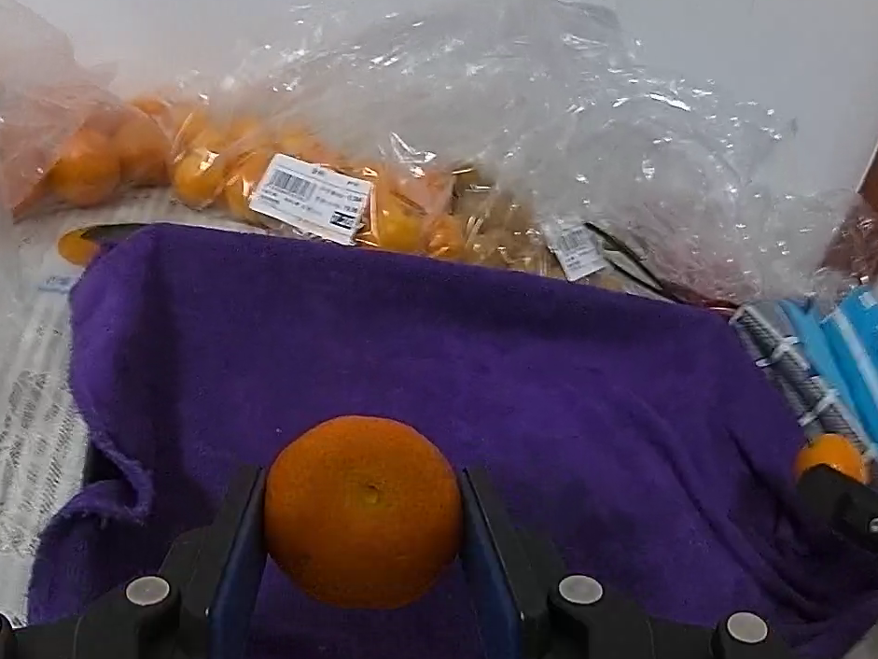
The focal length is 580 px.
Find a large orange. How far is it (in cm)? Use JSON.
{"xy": [363, 524], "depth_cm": 9.8}
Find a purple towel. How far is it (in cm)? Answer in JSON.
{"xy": [622, 422], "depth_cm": 25.5}
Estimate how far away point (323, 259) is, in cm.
23.6
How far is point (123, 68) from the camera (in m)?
0.32
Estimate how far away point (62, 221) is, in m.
0.26
